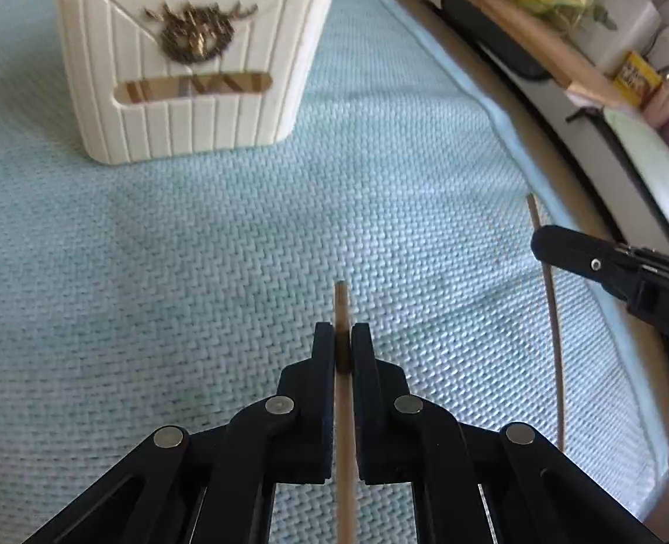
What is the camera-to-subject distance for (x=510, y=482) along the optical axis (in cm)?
5.3

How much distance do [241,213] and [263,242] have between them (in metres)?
0.025

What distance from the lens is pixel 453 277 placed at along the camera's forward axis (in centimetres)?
24.4

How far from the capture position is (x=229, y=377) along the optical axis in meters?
0.173

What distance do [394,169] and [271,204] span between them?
0.106m

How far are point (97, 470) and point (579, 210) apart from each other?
479 millimetres

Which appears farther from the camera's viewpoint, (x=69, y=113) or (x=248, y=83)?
(x=69, y=113)

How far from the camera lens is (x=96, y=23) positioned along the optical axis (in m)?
0.115

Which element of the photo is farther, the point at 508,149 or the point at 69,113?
the point at 508,149

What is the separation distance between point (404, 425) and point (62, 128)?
11.68 inches

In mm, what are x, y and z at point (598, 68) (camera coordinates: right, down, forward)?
(631, -468, 581)

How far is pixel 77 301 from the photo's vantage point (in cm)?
16.4

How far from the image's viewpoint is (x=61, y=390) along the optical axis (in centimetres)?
14.0

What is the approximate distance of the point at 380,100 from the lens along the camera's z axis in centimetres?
30.9

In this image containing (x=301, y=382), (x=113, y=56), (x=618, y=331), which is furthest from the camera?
(x=618, y=331)

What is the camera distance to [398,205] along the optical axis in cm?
25.7

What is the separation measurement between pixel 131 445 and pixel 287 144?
0.745 feet

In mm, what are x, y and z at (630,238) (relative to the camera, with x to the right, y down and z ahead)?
(342, -30, 314)

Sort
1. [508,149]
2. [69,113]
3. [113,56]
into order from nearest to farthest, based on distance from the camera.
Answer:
[113,56]
[69,113]
[508,149]

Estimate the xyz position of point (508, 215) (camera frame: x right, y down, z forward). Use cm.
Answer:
(15.3, -4.8, 29.0)

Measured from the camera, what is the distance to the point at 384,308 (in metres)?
0.218

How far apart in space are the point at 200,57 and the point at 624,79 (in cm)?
91.7

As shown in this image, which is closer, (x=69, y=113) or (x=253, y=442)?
(x=253, y=442)
